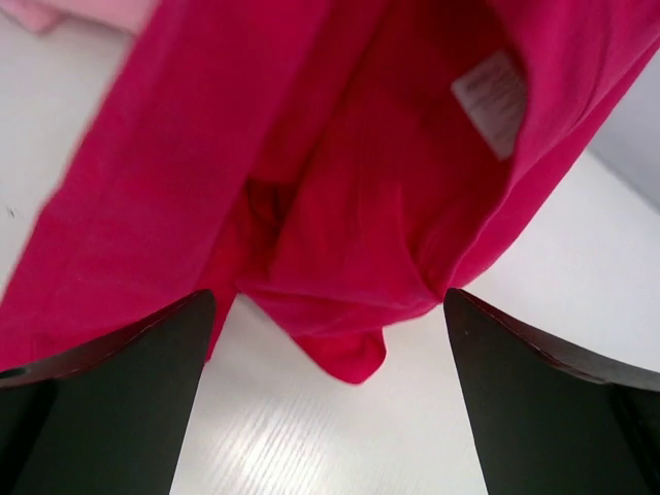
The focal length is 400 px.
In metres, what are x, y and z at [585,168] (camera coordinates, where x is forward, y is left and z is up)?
(0.482, -0.307, 0.102)

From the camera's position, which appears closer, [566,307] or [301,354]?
[301,354]

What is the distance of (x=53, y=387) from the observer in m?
0.067

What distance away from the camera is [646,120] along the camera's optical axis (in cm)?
47.3

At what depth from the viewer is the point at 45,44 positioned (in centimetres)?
30.2

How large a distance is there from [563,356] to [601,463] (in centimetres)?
2.4

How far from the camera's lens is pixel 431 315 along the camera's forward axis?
351 mm

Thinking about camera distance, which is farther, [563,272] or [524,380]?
[563,272]

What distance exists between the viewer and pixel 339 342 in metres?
0.301

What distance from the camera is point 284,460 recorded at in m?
0.280

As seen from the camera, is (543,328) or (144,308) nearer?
(144,308)

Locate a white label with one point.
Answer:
(490, 87)

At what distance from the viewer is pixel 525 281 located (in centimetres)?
39.8

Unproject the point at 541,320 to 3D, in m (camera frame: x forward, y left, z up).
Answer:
(0.393, -0.207, -0.066)

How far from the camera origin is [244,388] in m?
0.284

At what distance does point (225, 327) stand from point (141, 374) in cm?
19.7

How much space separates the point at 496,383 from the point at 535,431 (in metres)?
0.021

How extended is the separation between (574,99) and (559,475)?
11.9cm
